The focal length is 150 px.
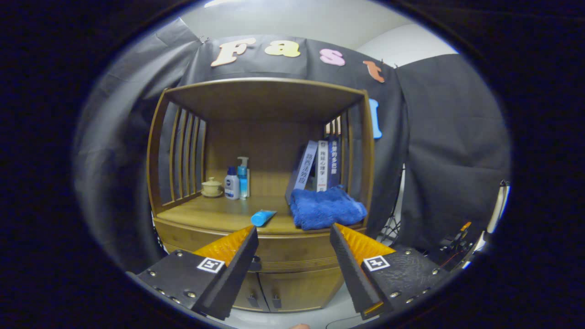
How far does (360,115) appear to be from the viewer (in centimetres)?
35.2

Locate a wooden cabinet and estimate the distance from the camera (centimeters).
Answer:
(183, 238), 24.6 centimeters

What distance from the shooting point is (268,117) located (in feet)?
1.861

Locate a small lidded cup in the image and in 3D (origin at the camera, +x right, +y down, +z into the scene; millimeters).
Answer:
(211, 186), at (-326, 70, 505)

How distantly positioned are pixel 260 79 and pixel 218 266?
1.287ft

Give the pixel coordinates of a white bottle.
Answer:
(231,183)

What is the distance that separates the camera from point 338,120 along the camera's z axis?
52.7 centimetres

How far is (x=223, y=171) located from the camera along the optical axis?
0.601m

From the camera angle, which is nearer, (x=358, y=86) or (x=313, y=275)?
(x=313, y=275)

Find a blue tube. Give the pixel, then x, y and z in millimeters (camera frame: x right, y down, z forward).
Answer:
(263, 217), at (-76, 122, 318)

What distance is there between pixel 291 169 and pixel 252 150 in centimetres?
19.3

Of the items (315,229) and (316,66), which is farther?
(316,66)

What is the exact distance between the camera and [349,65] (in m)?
0.795

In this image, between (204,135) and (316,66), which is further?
(316,66)

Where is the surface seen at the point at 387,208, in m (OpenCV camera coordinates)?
(0.678, 0.323, 0.932)

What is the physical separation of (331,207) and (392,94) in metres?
1.214

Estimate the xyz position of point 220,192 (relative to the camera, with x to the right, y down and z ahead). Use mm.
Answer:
(-307, 100, 547)

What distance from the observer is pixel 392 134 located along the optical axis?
828 millimetres

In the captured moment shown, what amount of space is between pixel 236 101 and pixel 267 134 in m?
0.247

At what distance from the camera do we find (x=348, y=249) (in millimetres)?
91

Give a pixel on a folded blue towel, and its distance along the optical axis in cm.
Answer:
(326, 208), 30.9 cm

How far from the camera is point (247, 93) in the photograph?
35.4 centimetres
